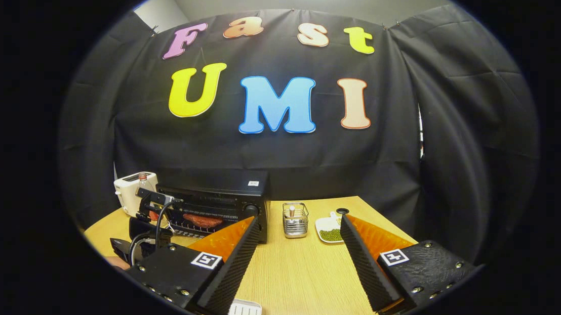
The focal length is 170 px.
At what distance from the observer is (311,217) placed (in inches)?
21.60

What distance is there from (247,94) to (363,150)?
2.004ft

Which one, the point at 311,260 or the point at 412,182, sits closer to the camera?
the point at 311,260

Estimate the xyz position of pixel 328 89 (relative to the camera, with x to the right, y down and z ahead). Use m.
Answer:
(0.215, -0.355, 0.667)

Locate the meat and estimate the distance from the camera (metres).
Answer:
(201, 220), 0.391 metres

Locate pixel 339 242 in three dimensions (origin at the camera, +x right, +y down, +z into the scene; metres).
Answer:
(0.159, 0.279, 0.381)

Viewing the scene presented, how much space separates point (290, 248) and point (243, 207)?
0.597ft

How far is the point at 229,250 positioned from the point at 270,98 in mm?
683

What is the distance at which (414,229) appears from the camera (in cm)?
62.1

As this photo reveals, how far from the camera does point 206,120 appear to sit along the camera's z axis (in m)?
0.671

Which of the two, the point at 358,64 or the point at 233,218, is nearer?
the point at 233,218

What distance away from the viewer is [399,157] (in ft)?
2.208

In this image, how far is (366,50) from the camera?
64.1cm

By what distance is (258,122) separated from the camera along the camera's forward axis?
0.680m

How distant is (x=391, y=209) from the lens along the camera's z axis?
67.9 centimetres

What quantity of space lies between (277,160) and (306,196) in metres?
0.229

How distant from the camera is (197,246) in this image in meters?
0.086

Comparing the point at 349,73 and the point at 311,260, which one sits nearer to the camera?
the point at 311,260

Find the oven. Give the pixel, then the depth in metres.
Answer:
(213, 195), 0.374 metres
